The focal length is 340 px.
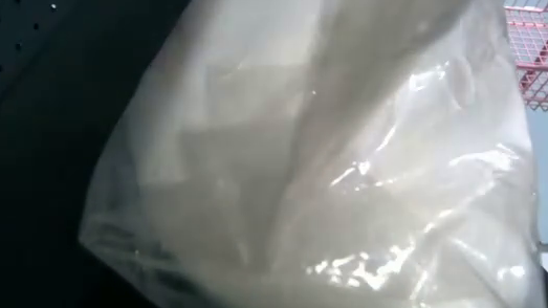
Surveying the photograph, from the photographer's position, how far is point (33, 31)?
29.5 centimetres

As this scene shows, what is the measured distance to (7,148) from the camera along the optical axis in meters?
0.255

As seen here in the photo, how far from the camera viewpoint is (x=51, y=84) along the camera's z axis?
28.3 centimetres

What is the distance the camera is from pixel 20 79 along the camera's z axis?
0.939 feet
